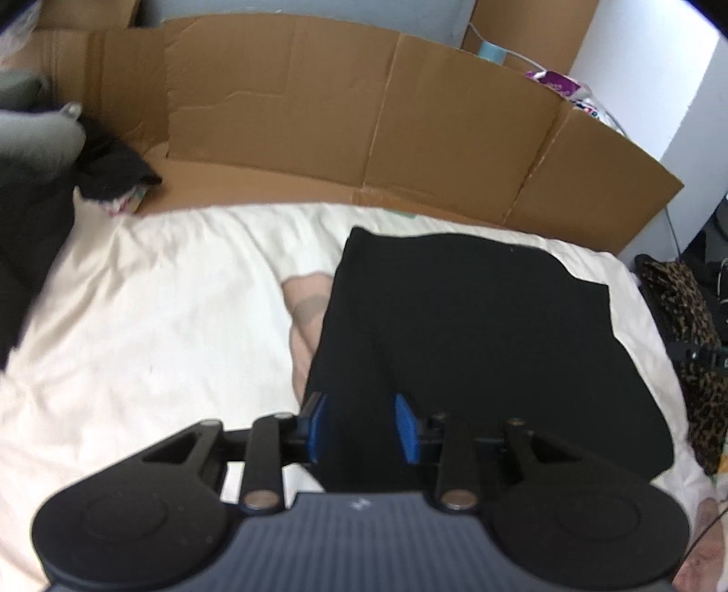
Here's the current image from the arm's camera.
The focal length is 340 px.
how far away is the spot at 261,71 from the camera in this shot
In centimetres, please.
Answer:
The depth is 31.3 cm.
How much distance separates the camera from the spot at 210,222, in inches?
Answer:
11.8 in, roughly.
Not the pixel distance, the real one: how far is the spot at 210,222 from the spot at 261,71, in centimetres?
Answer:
I'd say 20.8 cm.
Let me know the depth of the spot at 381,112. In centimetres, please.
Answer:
35.2 cm.
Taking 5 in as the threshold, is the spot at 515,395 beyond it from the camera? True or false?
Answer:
true
